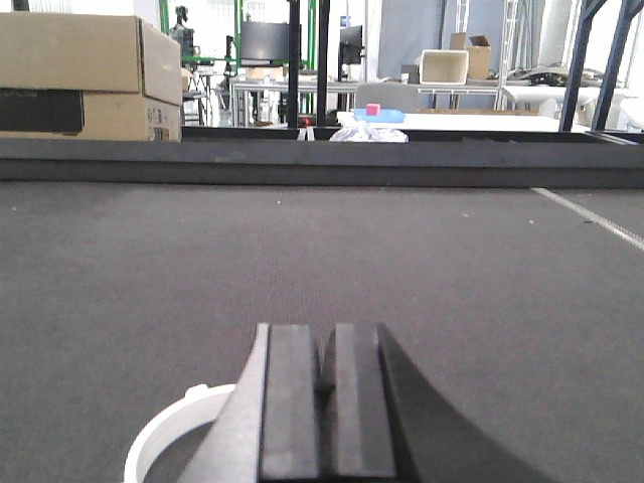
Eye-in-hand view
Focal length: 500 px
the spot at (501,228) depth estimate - 744mm.
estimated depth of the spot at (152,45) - 957mm.
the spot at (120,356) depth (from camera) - 417mm.
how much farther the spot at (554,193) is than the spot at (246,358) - 504mm.
